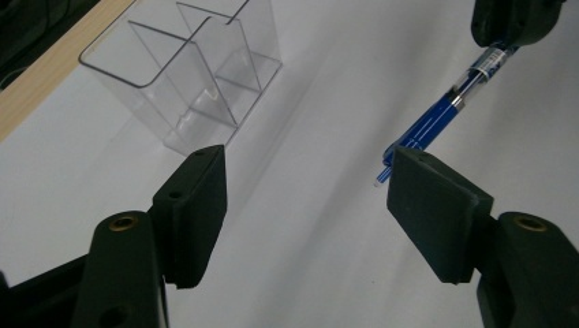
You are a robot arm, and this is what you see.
true distance the surface at x=510, y=47 to the surface at x=302, y=233:
16 centimeters
true distance the surface at x=574, y=166 to the surface at x=232, y=110:
26 centimeters
true distance the surface at x=535, y=17 to the surface at x=327, y=88:
16 centimeters
the surface at x=226, y=301 vs the surface at x=327, y=88 nearer:
the surface at x=226, y=301
